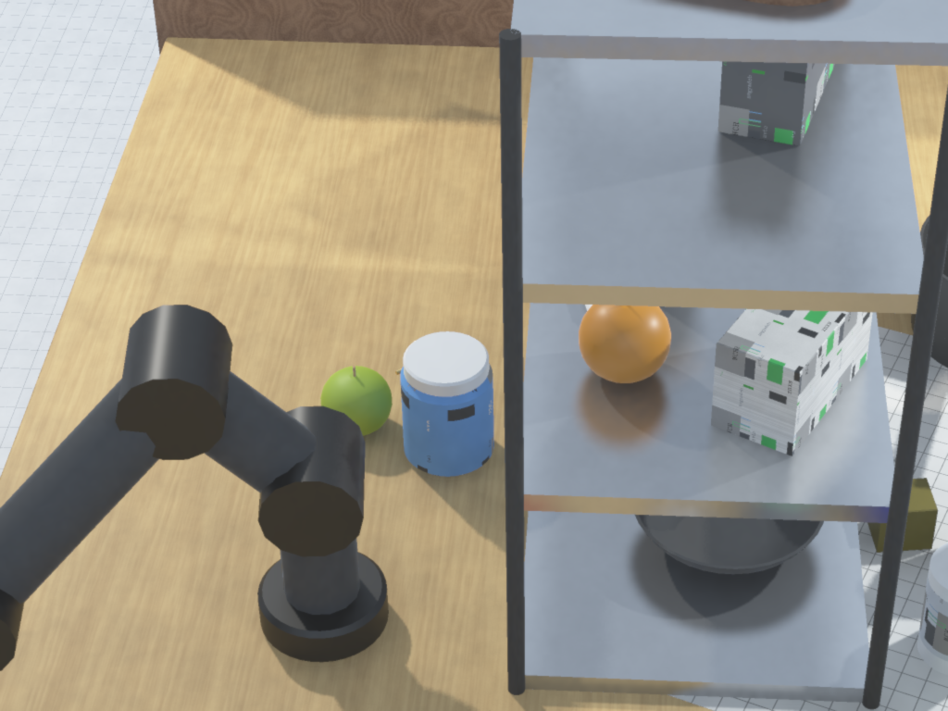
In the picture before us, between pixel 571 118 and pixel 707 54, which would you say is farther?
pixel 571 118

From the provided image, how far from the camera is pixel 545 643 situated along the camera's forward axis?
1717 millimetres

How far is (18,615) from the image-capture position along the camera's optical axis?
62.99 inches

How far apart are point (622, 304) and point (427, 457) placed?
46.0 cm

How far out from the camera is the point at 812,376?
5.162 ft

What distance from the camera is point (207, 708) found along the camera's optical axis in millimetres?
1693

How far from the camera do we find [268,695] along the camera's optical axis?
170.2 cm

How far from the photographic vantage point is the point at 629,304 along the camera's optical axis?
1455mm

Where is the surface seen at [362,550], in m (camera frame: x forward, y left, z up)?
(1.825, 0.093, -0.163)

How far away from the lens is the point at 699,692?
1691 millimetres

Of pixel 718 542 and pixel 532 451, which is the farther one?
pixel 718 542

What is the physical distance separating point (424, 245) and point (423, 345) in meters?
0.307

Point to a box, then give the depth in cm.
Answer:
(785, 372), 155.4 cm

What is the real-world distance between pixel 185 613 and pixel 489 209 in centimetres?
60.9

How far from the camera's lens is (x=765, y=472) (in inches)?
62.38

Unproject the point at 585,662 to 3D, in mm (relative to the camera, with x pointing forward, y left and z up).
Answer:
(1701, -87, -239)

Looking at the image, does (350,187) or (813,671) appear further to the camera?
(350,187)

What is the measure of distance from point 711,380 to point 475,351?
0.865ft
